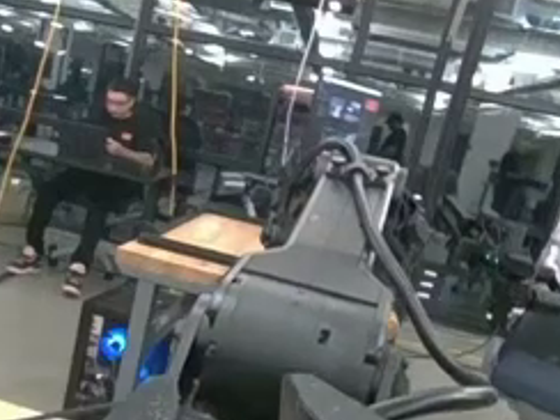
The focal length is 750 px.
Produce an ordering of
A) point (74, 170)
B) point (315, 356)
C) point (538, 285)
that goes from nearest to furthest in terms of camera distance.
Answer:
point (315, 356) → point (538, 285) → point (74, 170)

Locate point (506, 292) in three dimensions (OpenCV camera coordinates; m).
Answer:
(0.590, 0.225, 2.063)

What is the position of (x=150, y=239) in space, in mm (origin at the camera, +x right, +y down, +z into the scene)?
(-408, 94, 2288)

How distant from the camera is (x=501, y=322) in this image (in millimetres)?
2162

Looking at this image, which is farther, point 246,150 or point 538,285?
point 246,150

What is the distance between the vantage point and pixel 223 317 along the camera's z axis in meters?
0.28

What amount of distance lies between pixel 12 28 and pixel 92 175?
46.44 inches

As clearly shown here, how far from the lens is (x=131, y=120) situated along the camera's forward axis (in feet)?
15.09

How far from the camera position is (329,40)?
187.88 inches

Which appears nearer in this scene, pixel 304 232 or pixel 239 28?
pixel 304 232

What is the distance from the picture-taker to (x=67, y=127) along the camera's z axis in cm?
454.8

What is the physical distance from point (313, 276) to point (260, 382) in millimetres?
73

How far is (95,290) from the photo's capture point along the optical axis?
4664 millimetres

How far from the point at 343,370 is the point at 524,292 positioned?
1735 mm

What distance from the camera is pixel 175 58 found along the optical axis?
4.87m

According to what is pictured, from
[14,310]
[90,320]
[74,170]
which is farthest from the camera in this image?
[74,170]

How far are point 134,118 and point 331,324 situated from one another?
4456 millimetres

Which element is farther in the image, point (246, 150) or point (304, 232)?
point (246, 150)

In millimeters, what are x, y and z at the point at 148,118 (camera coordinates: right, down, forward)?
(-827, -563, 4598)

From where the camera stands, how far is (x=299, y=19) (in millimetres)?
4830

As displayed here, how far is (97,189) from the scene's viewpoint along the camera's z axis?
4.83 meters

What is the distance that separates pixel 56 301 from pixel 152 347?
81.29 inches

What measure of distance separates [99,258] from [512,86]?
2.73 m
